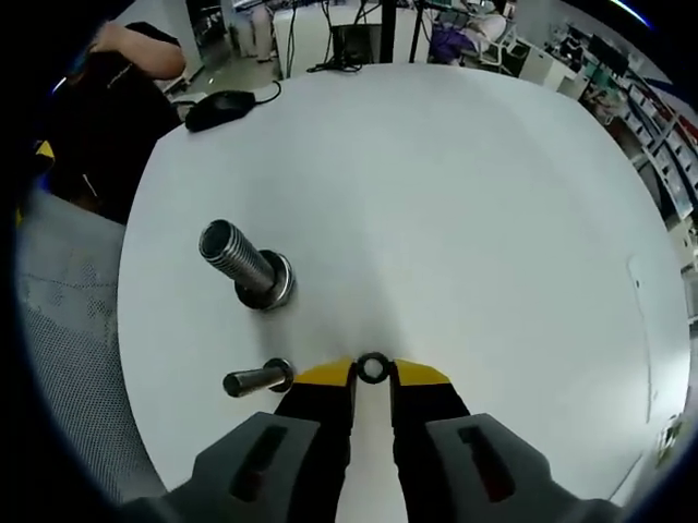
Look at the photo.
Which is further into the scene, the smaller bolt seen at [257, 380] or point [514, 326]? point [514, 326]
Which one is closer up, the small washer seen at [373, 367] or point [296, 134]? small washer seen at [373, 367]
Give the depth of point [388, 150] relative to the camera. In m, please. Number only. 0.187
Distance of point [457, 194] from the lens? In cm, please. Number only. 17.0
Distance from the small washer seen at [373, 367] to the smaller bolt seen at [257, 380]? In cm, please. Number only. 6.7
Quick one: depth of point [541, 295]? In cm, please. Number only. 13.8
